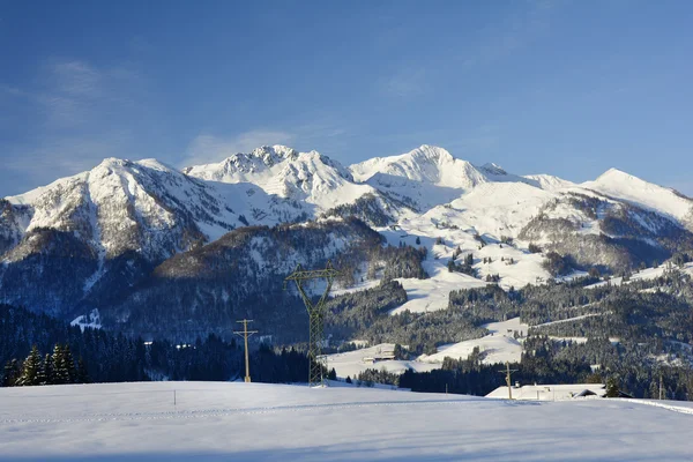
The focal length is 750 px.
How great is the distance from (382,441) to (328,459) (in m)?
4.13

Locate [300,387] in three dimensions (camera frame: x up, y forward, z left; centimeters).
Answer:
(-1173, 5631, 342)

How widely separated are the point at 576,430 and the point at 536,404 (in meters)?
11.0

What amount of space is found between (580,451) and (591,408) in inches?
631

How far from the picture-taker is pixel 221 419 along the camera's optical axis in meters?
37.2

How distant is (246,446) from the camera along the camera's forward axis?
3083 cm

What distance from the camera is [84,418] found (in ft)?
123

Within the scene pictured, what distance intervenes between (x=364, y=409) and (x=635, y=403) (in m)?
21.3

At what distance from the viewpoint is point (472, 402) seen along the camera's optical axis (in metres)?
46.6

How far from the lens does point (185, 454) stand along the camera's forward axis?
29.2 m

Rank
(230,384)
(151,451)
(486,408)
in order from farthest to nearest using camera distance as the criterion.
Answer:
(230,384) > (486,408) > (151,451)

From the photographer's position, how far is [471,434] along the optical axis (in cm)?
3397

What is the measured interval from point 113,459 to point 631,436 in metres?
23.1

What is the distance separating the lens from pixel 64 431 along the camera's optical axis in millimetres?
33719

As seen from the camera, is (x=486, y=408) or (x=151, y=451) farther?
(x=486, y=408)

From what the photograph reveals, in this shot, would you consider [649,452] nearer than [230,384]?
Yes

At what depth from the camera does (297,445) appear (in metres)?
30.9

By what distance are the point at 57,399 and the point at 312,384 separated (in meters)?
32.0

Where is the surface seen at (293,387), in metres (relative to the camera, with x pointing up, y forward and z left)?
(-11.67, 56.03, 3.92)

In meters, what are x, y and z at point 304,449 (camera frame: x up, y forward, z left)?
(-8.74, 30.02, 1.68)

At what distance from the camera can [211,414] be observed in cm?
3916

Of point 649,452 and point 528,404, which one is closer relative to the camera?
point 649,452

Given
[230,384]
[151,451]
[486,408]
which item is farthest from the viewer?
[230,384]
